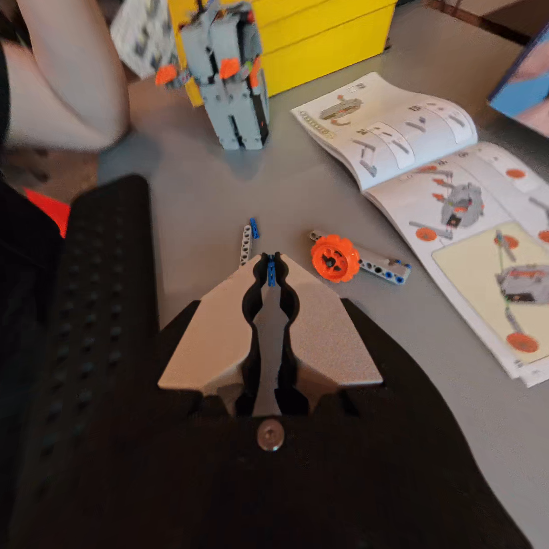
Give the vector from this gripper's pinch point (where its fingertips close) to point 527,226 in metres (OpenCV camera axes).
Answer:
(0.199, -0.024, 0.026)

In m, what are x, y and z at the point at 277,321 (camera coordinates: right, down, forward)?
(0.003, 0.039, 0.189)

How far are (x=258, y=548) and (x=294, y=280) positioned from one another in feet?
0.271

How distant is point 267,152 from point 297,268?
0.755 feet

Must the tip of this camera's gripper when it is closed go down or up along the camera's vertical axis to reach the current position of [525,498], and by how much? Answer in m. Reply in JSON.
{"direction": "down", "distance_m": 0.128}

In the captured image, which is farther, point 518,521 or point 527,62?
point 527,62

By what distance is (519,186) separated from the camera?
19.2cm

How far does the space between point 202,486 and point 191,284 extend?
0.638 ft

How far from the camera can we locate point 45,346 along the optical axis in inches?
7.88

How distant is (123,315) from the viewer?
0.651ft

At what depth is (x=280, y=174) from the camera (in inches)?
10.50

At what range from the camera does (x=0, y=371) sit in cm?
18.9

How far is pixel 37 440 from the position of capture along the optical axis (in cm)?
16.4

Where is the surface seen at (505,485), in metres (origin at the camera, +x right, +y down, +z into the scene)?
(0.122, 0.112, 0.122)

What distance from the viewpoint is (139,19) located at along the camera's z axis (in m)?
1.011

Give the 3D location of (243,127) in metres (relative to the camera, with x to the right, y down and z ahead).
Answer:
(-0.037, -0.175, 0.275)

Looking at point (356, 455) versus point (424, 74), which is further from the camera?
point (424, 74)

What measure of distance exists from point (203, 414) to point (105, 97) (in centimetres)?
41.4

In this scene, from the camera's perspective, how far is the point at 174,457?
0.047 meters

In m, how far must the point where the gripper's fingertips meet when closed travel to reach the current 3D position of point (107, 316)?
0.159

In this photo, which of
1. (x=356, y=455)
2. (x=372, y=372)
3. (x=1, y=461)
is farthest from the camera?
(x=1, y=461)

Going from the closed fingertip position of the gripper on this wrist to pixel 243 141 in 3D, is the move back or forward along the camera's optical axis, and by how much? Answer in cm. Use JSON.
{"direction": "forward", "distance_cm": 13.8}

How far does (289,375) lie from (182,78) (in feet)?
0.920

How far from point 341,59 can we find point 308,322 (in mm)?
412

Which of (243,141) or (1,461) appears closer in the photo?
(1,461)

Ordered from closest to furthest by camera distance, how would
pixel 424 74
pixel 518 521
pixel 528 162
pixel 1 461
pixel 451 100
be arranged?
pixel 518 521
pixel 1 461
pixel 528 162
pixel 451 100
pixel 424 74

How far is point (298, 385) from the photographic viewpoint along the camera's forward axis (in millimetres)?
73
